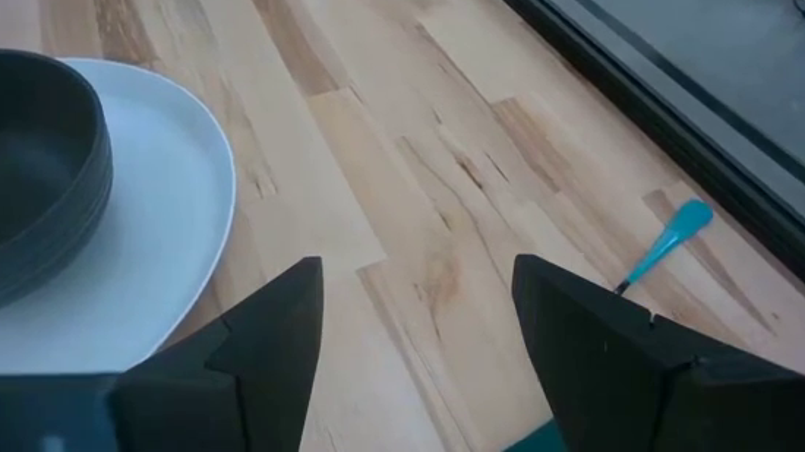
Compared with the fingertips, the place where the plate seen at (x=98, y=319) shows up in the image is lower.
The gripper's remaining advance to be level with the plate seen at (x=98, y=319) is 112mm.
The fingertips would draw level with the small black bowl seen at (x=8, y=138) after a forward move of 167mm.
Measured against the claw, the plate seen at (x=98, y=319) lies left.
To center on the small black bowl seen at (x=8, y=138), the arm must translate left.
